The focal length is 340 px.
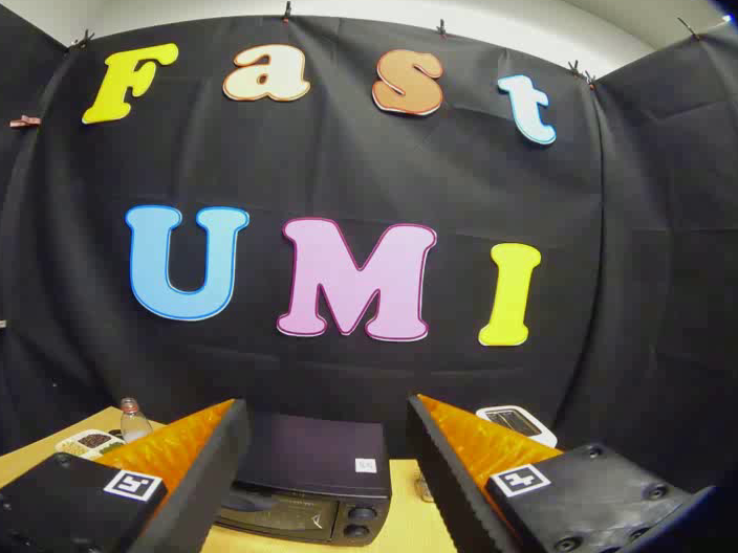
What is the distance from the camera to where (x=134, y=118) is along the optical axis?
728mm

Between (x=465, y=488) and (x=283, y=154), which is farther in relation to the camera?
(x=283, y=154)

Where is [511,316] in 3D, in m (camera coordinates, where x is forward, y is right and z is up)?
(0.846, 0.375, -0.124)

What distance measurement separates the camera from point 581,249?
0.882m

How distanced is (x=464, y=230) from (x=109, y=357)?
102.0 centimetres

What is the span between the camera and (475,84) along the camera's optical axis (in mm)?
861

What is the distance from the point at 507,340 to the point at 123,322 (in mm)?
1009

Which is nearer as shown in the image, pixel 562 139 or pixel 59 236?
pixel 59 236

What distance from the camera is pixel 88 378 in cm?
69.9

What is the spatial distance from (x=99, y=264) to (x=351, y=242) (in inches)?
27.03

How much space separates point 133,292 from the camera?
0.727 metres

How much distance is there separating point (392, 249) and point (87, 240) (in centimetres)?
83.2

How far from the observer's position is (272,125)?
78.3 centimetres

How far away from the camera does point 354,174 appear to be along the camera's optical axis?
80.4 cm

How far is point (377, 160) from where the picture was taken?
81.2cm

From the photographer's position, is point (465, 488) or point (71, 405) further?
point (71, 405)

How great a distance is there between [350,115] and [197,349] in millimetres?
788

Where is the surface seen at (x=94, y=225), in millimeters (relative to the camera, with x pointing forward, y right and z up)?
(712, -746, 150)

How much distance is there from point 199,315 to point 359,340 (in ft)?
1.275

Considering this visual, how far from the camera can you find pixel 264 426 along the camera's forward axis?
0.517 meters

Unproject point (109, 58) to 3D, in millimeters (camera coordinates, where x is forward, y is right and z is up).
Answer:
(700, -903, 893)
